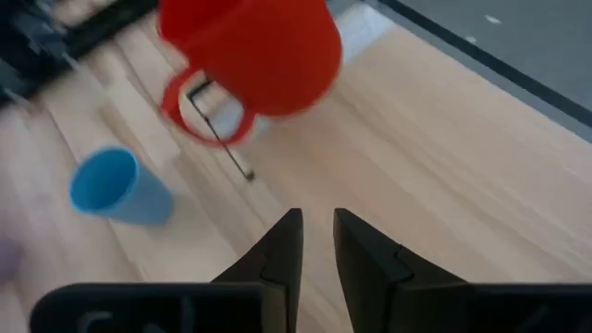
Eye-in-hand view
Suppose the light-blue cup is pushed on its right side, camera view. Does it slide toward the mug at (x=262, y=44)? No
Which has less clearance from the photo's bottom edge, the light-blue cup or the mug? The light-blue cup
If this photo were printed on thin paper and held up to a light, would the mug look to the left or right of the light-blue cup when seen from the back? Left
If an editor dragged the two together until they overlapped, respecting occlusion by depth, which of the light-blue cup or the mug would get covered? The light-blue cup
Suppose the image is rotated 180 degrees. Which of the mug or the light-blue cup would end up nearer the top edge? The light-blue cup
